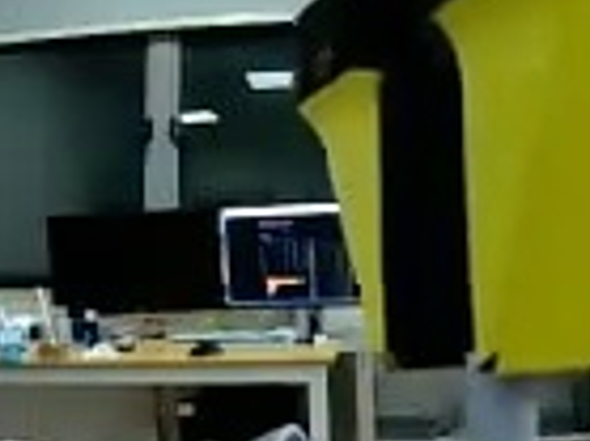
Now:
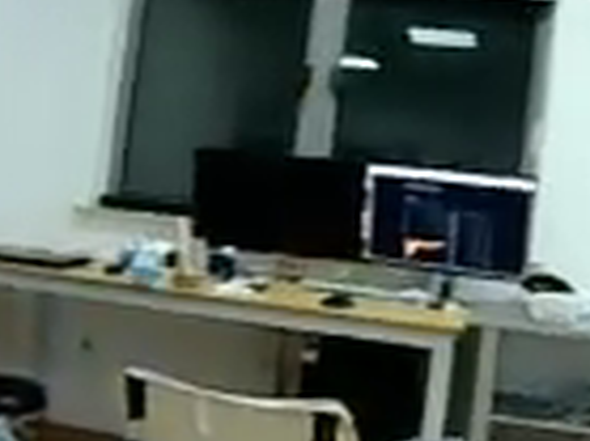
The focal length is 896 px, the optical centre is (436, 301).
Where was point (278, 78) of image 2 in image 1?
[119, 137]
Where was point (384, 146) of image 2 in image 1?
[233, 189]
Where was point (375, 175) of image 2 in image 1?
[228, 219]
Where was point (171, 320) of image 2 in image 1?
[43, 392]
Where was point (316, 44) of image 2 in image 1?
[153, 97]
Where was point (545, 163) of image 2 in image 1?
hidden
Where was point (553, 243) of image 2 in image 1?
hidden
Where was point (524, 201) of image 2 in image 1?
hidden
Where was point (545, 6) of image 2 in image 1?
hidden
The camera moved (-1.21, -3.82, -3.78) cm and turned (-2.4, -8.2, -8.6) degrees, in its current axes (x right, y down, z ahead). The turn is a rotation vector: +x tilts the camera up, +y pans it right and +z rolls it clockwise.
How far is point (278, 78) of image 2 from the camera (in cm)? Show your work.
Same point in image 1: (119, 137)
Lens distortion: too large to triangulate
Depth by eye: about 321.6 cm
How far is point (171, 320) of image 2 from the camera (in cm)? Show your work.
Same point in image 1: (43, 392)
Lens distortion: too large to triangulate
Depth by eye: about 305.2 cm
